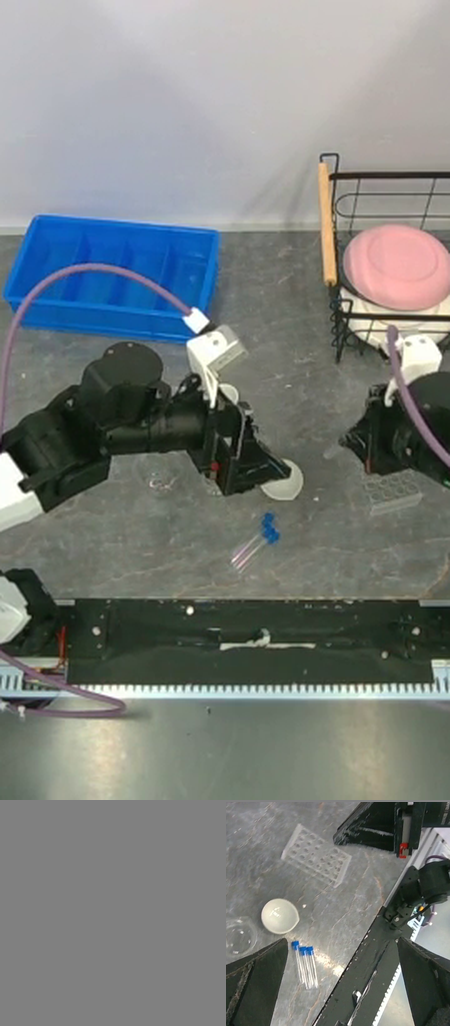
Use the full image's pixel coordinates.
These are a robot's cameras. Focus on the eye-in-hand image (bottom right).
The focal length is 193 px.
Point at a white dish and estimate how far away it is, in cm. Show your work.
Location: (279, 916)
Endpoints: (266, 903), (292, 929)
Size in pixels = sqrt((292 - 266)^2 + (929 - 903)^2) = 37 px
Physical size ≈ 6.7 cm
Depth = focal length * physical size / size in pixels = 193 * 6.7 / 37 = 34.9 cm
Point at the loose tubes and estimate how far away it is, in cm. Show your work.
Location: (305, 964)
Endpoints: (302, 946), (312, 988)
Size in pixels = sqrt((312 - 302)^2 + (988 - 946)^2) = 43 px
Physical size ≈ 8.4 cm
Depth = focal length * physical size / size in pixels = 193 * 8.4 / 43 = 37.7 cm
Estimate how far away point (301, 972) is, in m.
0.368
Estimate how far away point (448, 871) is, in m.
0.391
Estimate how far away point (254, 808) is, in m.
0.394
